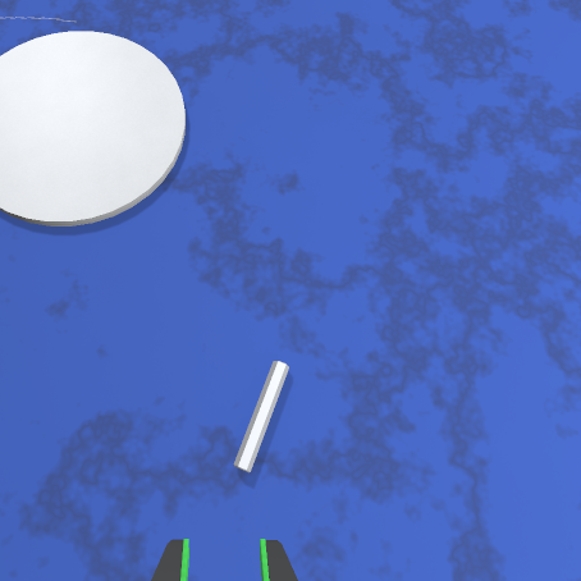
The driver bit @ (261,416) lies at roughly 0.175 meters from the camera.
The three-part move needed to put the fingertips on the coaster @ (71,128) is 0.064 meters to the left, 0.085 meters up and 0.133 meters forward.
In the pointing direction, the distance still to close between the jaws and the surface at (561,552) is 0.036 meters.
Measured against the claw, the driver bit @ (261,416) lies right.
